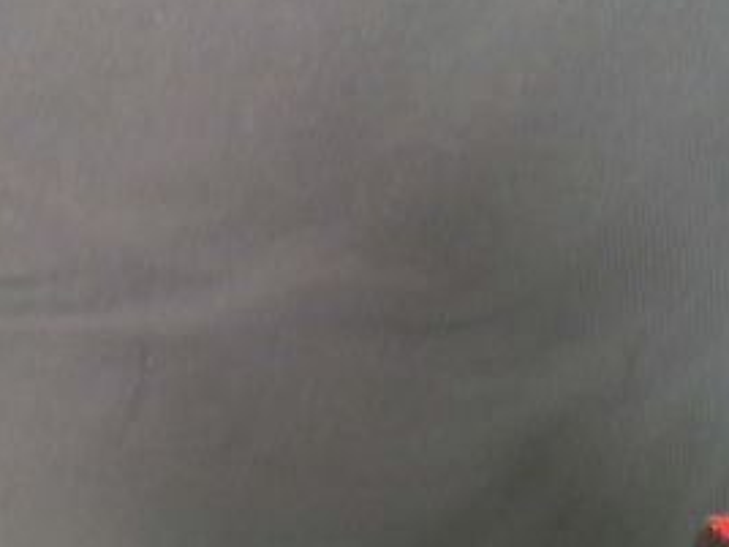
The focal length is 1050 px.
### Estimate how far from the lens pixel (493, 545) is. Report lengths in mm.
It's 205 mm away.

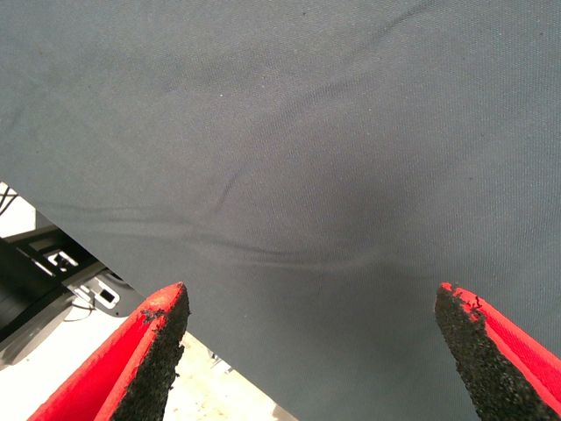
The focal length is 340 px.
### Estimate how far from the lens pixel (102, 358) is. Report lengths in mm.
It's 65 mm away.

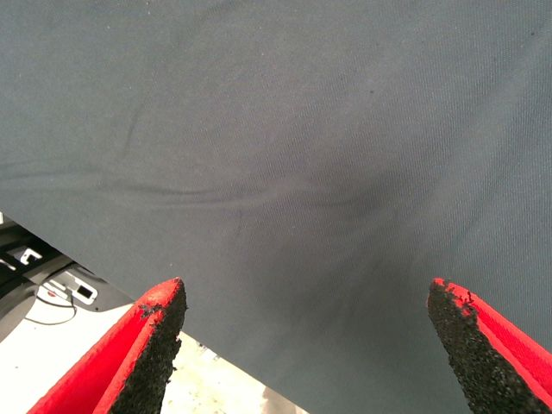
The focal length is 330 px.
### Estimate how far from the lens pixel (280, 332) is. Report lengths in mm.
It's 218 mm away.

